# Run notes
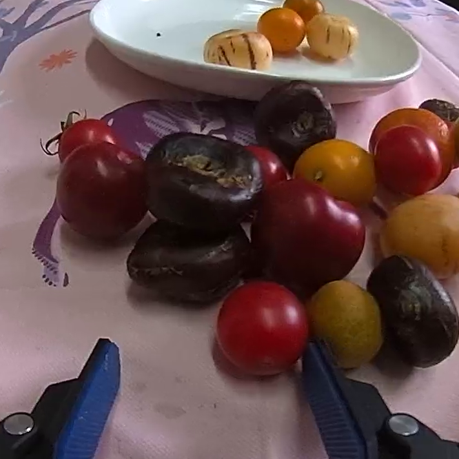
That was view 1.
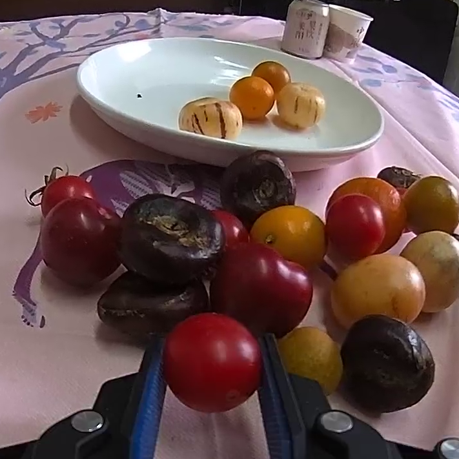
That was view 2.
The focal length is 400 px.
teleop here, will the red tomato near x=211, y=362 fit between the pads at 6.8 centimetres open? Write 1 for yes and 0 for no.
1
